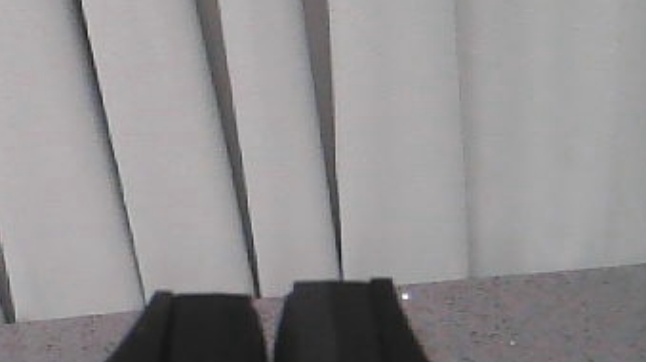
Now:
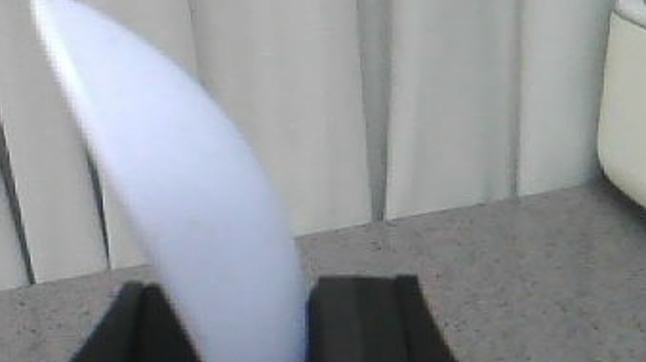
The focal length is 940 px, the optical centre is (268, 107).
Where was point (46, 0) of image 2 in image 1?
moved
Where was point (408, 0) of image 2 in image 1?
out of view
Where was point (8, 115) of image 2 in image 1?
[244, 116]
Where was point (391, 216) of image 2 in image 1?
out of view
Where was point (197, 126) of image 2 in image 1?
moved
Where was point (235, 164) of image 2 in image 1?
moved
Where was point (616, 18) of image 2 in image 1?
out of view
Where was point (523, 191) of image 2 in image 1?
out of view
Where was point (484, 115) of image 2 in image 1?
out of view
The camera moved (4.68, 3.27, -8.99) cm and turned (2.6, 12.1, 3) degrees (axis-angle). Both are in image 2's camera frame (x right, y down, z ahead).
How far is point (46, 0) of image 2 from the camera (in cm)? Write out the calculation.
Same point in image 1: it moved, so can't triangulate
Depth ~ 10.7 cm
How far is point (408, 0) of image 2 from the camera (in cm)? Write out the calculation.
Same point in image 1: out of view, so can't triangulate
Depth ~ 74.6 cm
